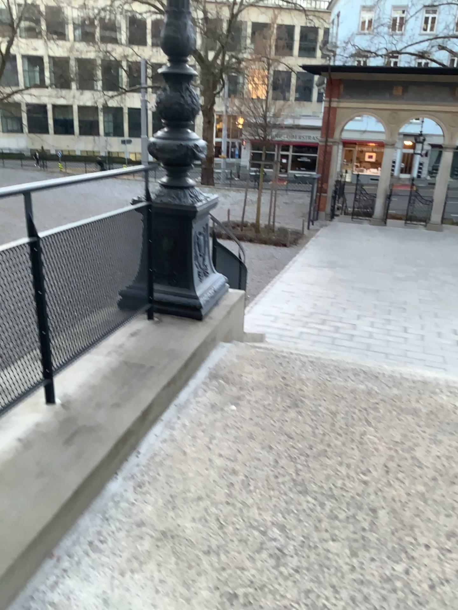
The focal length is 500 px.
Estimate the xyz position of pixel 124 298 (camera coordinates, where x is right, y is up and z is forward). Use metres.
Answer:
(-0.64, 0.00, 3.09)

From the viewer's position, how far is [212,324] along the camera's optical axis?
339 centimetres

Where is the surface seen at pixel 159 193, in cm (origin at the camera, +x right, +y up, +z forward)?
(-45, 69, 330)

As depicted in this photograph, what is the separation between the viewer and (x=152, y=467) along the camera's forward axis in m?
2.24

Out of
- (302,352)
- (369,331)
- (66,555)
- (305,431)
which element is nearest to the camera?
(66,555)

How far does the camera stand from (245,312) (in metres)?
4.23

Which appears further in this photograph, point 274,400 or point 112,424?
point 274,400

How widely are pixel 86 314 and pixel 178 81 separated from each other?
159 centimetres

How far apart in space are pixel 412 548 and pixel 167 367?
1476 millimetres

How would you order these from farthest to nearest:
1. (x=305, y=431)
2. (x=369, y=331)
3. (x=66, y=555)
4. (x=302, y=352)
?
(x=369, y=331)
(x=302, y=352)
(x=305, y=431)
(x=66, y=555)

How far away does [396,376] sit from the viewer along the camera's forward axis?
312 cm

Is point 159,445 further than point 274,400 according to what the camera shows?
No

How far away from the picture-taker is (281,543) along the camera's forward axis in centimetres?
186

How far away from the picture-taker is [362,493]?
213 centimetres

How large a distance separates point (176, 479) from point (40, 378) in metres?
0.73

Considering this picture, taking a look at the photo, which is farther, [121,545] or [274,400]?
[274,400]

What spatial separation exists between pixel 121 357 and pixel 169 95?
1.65m

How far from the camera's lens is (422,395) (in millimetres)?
2926

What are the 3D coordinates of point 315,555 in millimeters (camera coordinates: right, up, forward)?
(312, -924, 1811)

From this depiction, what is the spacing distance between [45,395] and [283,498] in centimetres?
111

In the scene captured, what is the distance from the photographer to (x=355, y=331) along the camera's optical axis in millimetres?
3973

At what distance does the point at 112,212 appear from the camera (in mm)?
2734

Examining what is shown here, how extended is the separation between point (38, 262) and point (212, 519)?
48.3 inches
